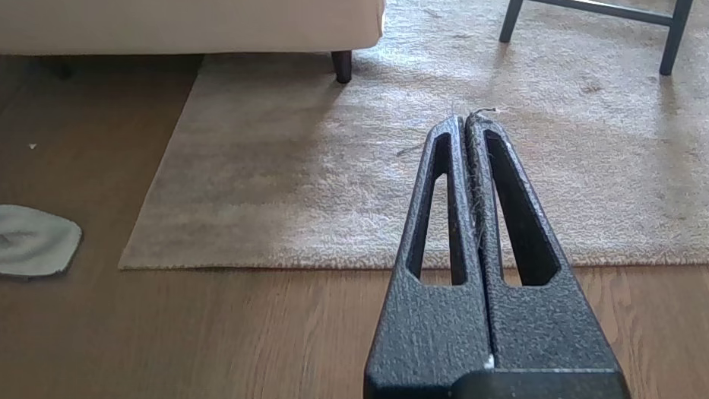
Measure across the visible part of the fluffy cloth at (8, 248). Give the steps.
Actual span ≈ 11.4 cm
Endpoints: (4, 273), (15, 205)
Span in pixels = √((15 - 4)² + (273 - 205)²) = 69 px
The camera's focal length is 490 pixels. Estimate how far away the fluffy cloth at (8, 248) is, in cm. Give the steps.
Distance from the camera = focal length × actual span / span in pixels = 490 × 11.4 / 69 = 81.0 cm
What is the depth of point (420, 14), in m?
1.236
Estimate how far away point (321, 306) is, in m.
0.777
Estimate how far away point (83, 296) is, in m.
0.792
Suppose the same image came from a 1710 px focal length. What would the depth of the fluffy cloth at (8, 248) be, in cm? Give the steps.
Distance from the camera = focal length × actual span / span in pixels = 1710 × 11.4 / 69 = 282.5 cm
